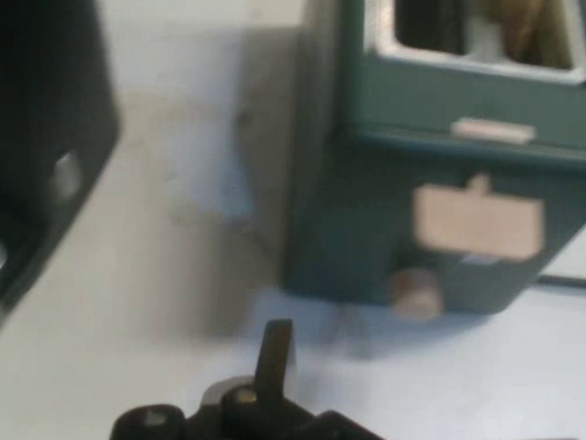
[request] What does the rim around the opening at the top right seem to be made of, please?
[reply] Shiny metal or silvery plastic
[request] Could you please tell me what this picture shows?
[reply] It is a blurry close view of a dark green, box-shaped object on a pale surface, with a black object to the left and part of a black gripper at the bottom.
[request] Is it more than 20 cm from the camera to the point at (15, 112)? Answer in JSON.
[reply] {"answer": true}
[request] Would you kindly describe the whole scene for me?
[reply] A dark green, boxy object with a light-rimmed opening at its top, a beige patch and a brownish round part stands on a pale, smudged surface. A black object is partly visible at the left edge, and the dark parts of a gripper reach in from the bottom. The image is quite blurry, and shadows fall across the surface.
